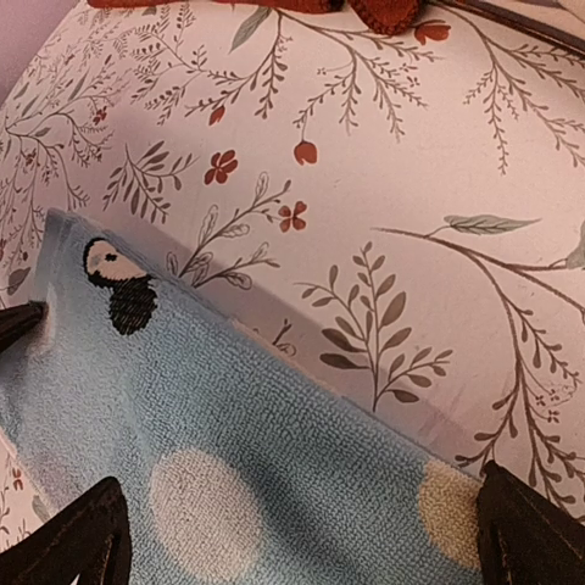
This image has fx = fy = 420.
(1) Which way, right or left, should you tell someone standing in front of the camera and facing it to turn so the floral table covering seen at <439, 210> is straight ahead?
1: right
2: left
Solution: 2
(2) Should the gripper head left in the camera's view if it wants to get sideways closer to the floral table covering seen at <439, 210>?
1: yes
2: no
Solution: 2
